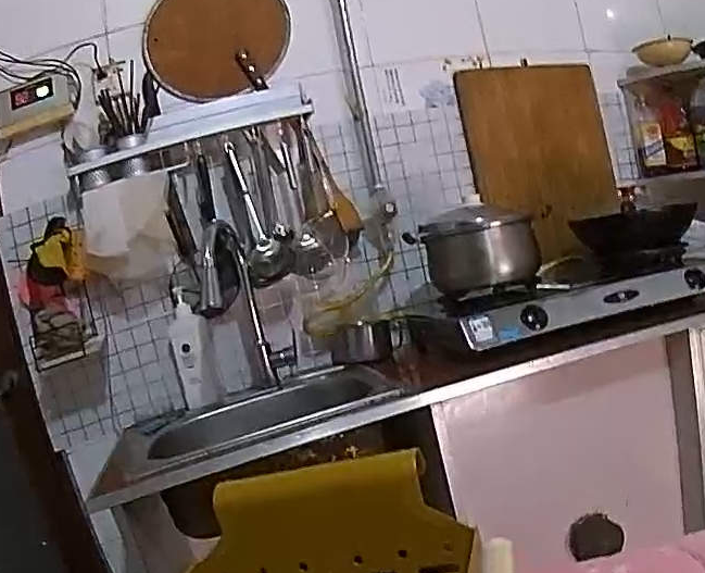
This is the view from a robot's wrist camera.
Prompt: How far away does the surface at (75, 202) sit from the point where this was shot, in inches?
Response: 60.7 in

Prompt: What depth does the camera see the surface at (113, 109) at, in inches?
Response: 59.9 in

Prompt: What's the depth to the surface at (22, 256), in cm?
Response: 153.1 cm

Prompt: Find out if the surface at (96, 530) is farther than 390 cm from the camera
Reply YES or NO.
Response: NO

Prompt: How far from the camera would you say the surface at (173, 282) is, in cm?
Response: 158.6 cm

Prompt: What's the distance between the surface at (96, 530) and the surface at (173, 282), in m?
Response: 0.653 m

